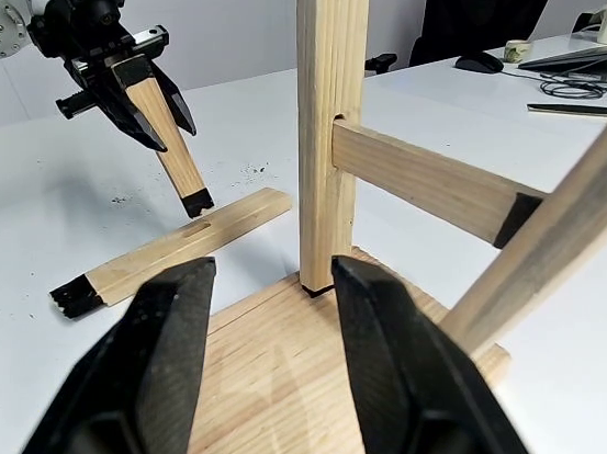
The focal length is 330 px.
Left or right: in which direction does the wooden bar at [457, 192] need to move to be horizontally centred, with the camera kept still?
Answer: Left.
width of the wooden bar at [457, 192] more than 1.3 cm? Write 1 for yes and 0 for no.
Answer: 1
